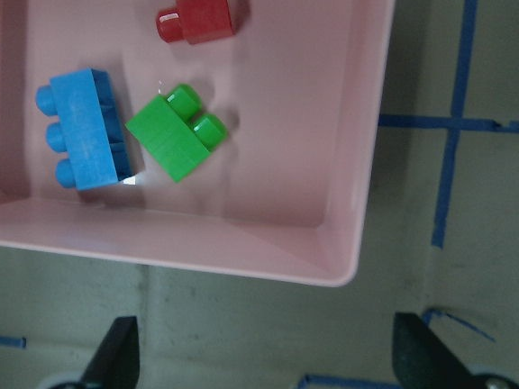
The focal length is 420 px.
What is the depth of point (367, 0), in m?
0.296
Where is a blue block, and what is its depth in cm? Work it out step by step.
Position in the image: (87, 132)
Edges: (68, 74), (97, 186)
Apparent size = sqrt((97 - 68)**2 + (186 - 74)**2) = 116 px
Real size ~ 9.3 cm
Distance = focal length * real size / apparent size = 420 * 9.3 / 116 = 33.7 cm
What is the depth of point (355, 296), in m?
0.366
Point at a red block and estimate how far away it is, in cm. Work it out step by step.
Position in the image: (199, 19)
Edges: (157, 26), (228, 11)
Apparent size = sqrt((228 - 157)**2 + (26 - 11)**2) = 73 px
Real size ~ 5.7 cm
Distance = focal length * real size / apparent size = 420 * 5.7 / 73 = 32.8 cm
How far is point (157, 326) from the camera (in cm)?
39.3
